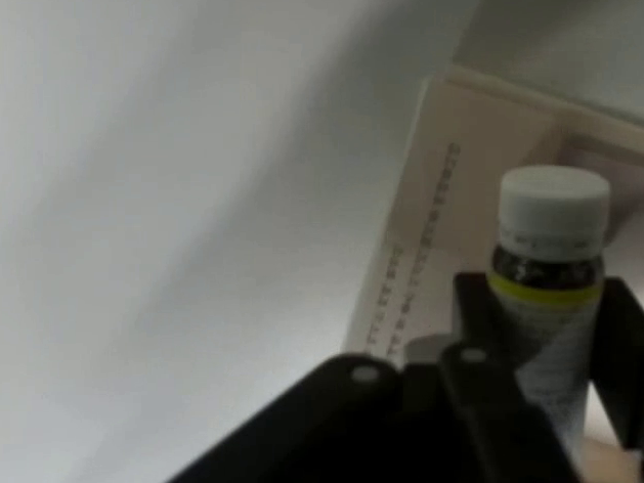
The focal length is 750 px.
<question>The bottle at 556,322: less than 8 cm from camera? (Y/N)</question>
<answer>N.</answer>
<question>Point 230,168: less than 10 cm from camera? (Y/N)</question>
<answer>N.</answer>
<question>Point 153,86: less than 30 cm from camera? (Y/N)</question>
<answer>Y.</answer>
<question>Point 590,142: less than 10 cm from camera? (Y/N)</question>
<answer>N.</answer>
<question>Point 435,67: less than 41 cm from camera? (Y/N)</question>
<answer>Y.</answer>
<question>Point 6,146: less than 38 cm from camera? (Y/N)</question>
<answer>Y.</answer>
